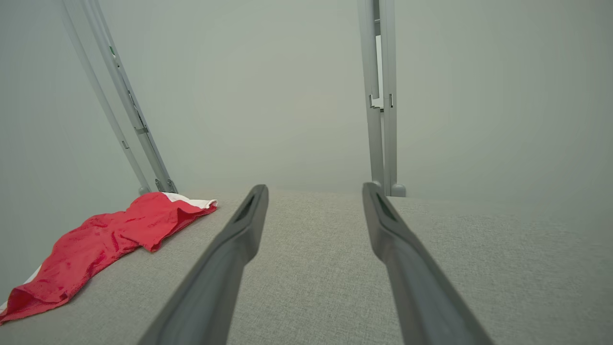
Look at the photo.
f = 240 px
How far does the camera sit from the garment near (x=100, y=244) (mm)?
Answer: 431 mm
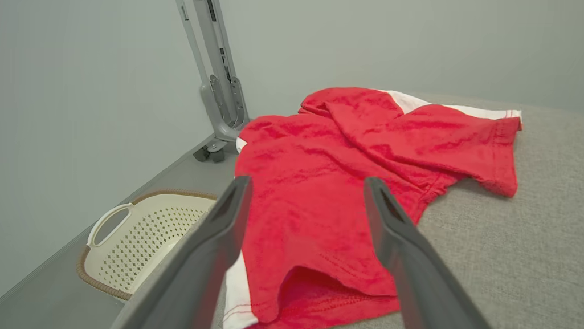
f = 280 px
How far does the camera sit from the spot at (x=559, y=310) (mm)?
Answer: 159 mm
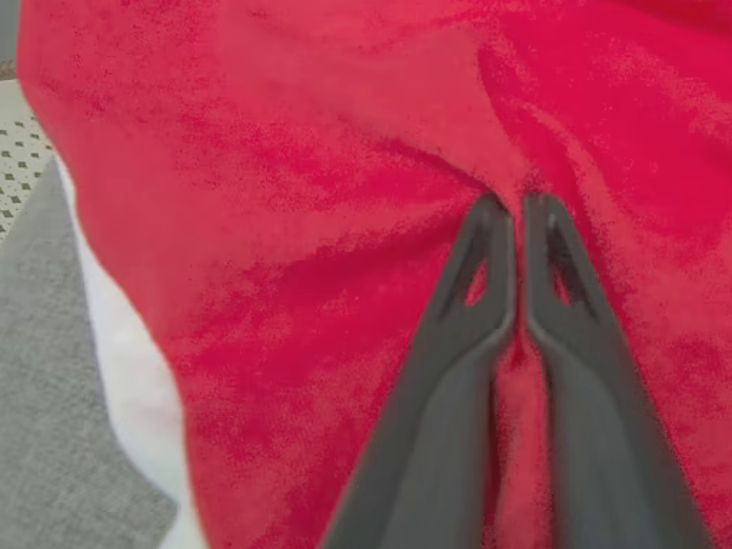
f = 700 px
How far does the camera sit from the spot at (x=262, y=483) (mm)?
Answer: 116 mm
